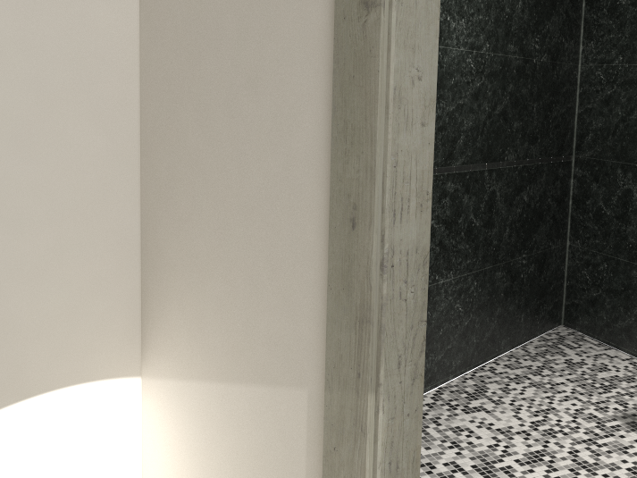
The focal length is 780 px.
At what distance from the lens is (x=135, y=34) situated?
7.62 feet

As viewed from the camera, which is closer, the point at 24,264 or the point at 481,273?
the point at 24,264

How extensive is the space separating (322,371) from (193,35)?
0.94 metres

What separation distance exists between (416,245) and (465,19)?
2.21 meters

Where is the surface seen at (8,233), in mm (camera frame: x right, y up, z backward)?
(-781, 18, -2156)

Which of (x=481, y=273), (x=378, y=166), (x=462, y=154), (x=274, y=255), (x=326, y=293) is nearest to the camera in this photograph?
(x=378, y=166)

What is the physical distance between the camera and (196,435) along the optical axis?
228 centimetres

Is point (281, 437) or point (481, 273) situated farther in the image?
point (481, 273)

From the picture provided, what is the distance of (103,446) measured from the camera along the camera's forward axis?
2465mm

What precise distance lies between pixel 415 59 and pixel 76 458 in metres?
1.58

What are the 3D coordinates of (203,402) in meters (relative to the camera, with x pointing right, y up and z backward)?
(-0.31, -0.44, -2.23)

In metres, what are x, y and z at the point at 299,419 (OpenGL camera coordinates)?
(-0.04, -0.42, -1.86)

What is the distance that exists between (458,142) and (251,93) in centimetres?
192

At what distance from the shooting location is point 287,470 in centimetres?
193

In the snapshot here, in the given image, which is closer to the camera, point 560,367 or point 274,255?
point 274,255

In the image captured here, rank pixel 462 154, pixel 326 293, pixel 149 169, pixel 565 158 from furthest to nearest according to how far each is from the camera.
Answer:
1. pixel 565 158
2. pixel 462 154
3. pixel 149 169
4. pixel 326 293

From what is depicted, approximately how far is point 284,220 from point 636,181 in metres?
2.92

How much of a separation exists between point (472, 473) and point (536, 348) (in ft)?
5.13

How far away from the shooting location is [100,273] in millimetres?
2365

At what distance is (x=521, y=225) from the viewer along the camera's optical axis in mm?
4213

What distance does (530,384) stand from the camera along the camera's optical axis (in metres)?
3.82

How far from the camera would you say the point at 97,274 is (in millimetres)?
2360

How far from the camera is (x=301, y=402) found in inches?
73.0
